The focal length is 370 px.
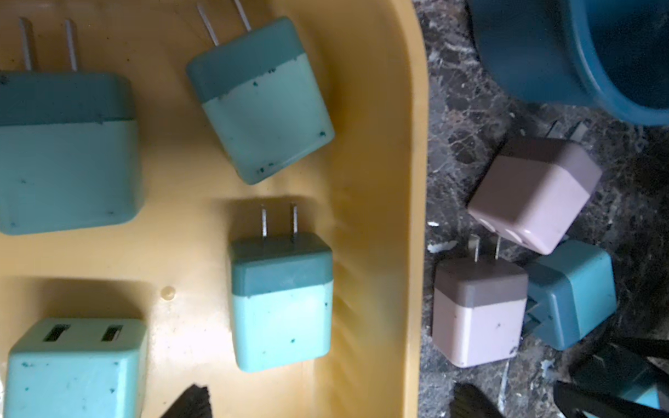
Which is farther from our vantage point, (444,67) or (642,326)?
(642,326)

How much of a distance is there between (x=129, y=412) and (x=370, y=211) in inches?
4.40

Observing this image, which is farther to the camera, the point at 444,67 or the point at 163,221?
the point at 444,67

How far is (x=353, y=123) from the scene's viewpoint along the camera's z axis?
0.470 ft

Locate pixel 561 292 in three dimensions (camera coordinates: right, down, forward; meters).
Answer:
(0.117, 0.040, 0.194)

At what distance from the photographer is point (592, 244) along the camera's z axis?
23.4 centimetres

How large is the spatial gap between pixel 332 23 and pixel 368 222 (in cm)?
7.0

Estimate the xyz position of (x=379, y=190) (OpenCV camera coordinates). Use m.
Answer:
(0.016, -0.007, 0.132)

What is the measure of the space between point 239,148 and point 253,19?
50 millimetres

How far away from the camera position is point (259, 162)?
5.33 inches

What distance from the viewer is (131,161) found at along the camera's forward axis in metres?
0.124

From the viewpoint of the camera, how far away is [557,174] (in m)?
0.164

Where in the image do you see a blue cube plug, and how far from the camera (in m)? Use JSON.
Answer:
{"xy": [571, 293], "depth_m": 0.196}

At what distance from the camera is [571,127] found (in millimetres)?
211

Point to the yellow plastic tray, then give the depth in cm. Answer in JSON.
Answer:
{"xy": [400, 158], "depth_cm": 11.7}

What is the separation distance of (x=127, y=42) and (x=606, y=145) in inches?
10.15

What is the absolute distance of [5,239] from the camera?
0.440 ft

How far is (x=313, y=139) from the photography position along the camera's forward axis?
5.47 inches

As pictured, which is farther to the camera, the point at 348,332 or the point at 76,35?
the point at 348,332
